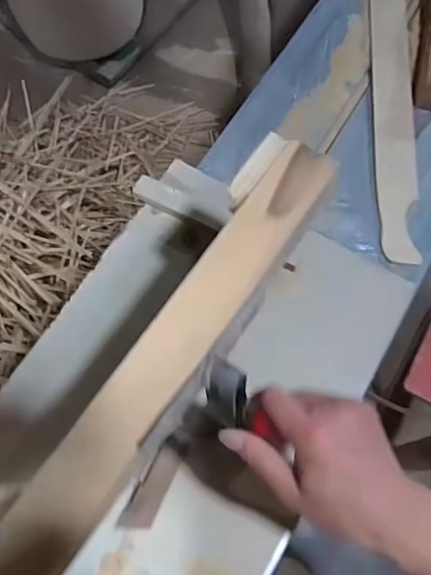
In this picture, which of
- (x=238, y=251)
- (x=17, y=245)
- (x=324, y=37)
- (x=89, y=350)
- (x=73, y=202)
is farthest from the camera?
(x=73, y=202)

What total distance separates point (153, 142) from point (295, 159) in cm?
159.4

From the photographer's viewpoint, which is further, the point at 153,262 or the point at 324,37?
the point at 324,37

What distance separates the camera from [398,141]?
0.787 m

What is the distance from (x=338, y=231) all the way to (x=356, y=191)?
0.217 ft

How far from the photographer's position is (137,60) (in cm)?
211.9

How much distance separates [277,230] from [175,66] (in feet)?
6.219

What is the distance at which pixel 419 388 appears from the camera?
0.745 meters

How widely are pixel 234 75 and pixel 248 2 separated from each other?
0.859ft

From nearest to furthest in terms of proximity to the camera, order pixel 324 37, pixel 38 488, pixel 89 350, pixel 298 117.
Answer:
pixel 38 488, pixel 89 350, pixel 298 117, pixel 324 37

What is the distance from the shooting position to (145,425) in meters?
0.335

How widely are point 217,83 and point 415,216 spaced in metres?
1.515

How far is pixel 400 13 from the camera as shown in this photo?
3.126 feet

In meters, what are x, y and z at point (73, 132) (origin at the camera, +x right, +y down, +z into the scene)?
(-0.537, -0.581, 1.911)

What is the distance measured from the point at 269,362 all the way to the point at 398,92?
1.666 feet

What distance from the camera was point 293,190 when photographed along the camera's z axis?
40.8 centimetres

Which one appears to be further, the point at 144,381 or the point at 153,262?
the point at 153,262

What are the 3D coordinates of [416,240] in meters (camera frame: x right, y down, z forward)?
(0.297, -0.067, 0.703)

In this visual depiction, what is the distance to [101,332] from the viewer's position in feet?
2.105

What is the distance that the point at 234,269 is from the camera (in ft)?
1.246

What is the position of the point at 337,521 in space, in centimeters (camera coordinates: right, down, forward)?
(8.7, 16.6, 31.8)

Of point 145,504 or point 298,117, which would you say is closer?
point 145,504

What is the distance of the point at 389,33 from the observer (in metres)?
0.918
